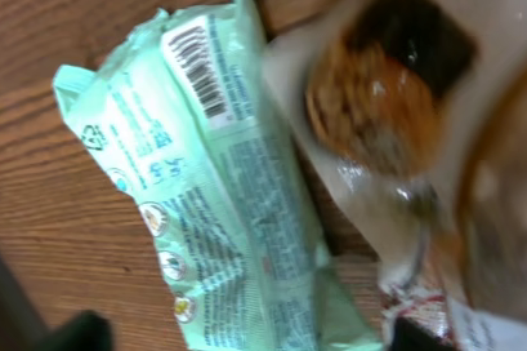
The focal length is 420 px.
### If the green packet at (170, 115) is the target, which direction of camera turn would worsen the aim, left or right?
Right.

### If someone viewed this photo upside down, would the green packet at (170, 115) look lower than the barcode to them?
No.

